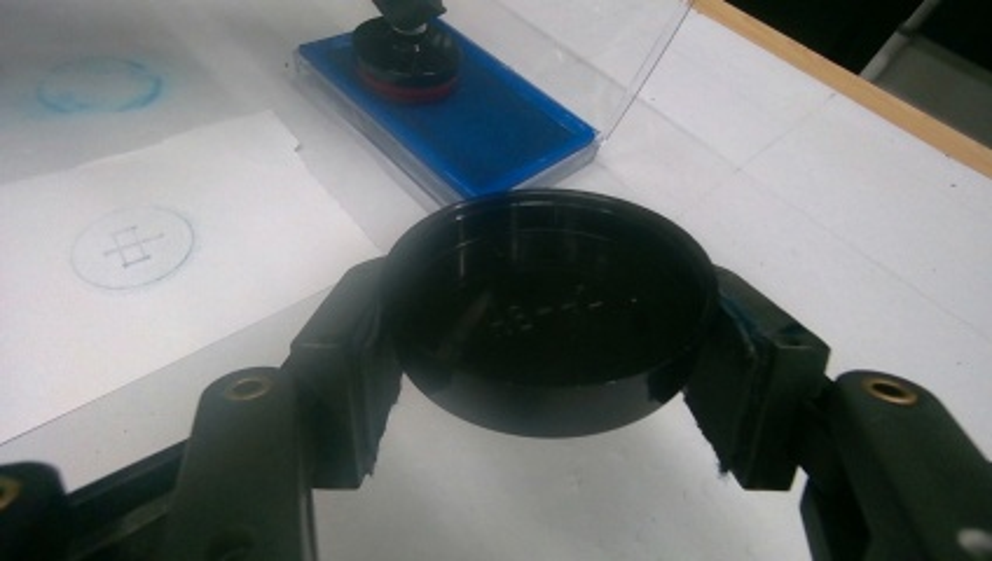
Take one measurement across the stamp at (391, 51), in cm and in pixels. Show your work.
Physical size ≈ 4.9 cm
Edge pixels: (354, 51), (459, 51)
Apparent size = 459 − 354 = 105 px
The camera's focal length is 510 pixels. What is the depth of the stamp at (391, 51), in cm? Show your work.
Depth = focal length × physical size ÷ apparent size = 510 × 4.9 ÷ 105 = 23.8 cm
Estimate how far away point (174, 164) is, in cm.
21.2
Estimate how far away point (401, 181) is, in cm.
22.9
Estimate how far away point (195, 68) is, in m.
0.252
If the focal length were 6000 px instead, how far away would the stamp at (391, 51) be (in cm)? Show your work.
Depth = focal length × physical size ÷ apparent size = 6000 × 4.9 ÷ 105 = 280.0 cm
